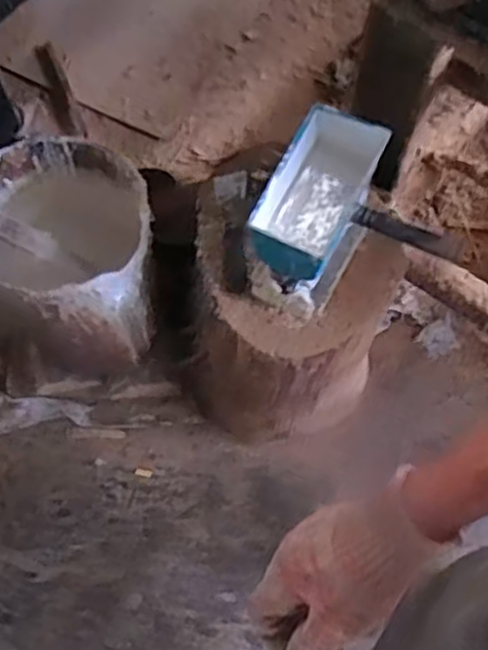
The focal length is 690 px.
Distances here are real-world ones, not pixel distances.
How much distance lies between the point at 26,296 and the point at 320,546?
26.95 inches

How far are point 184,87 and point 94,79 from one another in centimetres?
22.9

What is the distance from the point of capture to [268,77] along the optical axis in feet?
6.036

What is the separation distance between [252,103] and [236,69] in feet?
0.572

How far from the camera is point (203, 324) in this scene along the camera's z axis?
1.217 m

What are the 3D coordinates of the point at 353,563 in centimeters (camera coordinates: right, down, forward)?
(7.0, 15.3, 43.0)

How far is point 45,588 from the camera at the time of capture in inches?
49.21

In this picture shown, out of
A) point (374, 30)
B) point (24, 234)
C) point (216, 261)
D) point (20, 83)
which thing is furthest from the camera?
point (20, 83)

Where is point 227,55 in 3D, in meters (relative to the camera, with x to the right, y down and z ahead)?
(-0.041, -0.683, 1.842)

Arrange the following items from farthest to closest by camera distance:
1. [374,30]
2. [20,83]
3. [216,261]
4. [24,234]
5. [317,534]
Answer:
1. [20,83]
2. [24,234]
3. [216,261]
4. [374,30]
5. [317,534]

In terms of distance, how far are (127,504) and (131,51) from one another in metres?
1.161

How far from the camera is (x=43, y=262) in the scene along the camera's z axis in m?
1.179

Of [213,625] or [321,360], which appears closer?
[321,360]

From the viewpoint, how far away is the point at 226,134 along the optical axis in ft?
5.557

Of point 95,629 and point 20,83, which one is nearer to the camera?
point 95,629

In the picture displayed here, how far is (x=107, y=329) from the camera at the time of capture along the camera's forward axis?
1.130m

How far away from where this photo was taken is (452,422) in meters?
1.326

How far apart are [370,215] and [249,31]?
1.175 m

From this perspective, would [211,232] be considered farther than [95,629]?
No

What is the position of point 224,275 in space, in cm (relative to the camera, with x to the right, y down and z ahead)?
(-2.8, -6.9, 100.7)

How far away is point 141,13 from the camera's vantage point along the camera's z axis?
180.9 cm

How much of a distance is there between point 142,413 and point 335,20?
3.809 ft

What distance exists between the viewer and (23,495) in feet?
4.348
